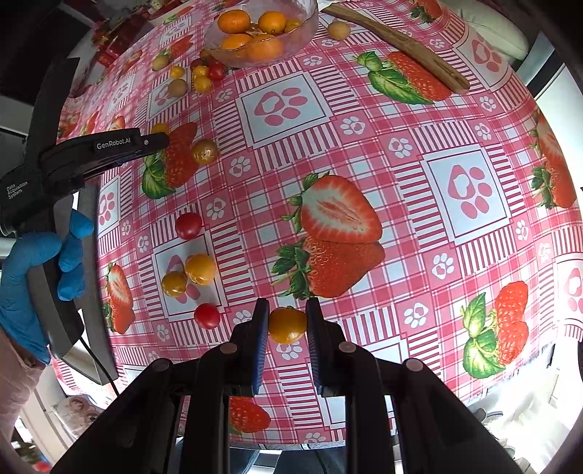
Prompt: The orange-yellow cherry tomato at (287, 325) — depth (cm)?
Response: Its depth is about 11.2 centimeters.

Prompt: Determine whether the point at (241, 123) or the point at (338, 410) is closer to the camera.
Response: The closer one is the point at (338, 410).

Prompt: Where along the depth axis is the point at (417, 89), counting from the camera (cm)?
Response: Estimated at 13.8 centimeters.

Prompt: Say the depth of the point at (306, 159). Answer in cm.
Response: Roughly 16.2 centimeters.

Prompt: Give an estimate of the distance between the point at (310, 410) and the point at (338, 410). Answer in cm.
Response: approx 2.3 centimeters

